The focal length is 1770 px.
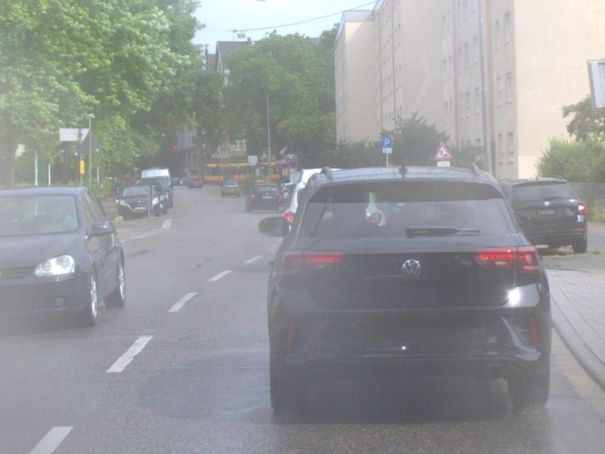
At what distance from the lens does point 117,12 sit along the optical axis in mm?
60185

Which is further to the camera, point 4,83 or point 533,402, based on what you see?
point 4,83

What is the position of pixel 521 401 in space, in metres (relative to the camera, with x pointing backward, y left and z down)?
(-10.40, -1.29, 1.02)

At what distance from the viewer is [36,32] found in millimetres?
59700

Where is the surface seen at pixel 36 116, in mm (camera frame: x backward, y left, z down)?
(-58612, 8813, -3632)

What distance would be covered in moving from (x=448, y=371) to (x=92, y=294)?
317 inches

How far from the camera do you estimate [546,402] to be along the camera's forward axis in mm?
10365

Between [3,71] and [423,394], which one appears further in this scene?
[3,71]

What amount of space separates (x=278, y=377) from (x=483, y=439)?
1246 millimetres

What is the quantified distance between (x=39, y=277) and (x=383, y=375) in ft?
26.5

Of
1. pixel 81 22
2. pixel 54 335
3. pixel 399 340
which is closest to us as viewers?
pixel 399 340

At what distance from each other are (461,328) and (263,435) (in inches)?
51.8

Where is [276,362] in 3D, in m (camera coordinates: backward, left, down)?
(-10.46, 0.15, 0.80)

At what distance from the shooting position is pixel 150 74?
206 feet

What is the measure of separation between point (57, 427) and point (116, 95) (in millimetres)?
51749

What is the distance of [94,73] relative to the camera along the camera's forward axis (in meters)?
62.2

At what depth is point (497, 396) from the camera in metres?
10.4

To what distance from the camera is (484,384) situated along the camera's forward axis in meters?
10.5

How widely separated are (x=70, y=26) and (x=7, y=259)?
42.5 meters

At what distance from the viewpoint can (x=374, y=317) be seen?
10386 mm

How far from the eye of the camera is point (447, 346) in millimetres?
10292

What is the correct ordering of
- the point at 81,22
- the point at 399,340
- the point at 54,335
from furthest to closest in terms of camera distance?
the point at 81,22 > the point at 54,335 > the point at 399,340
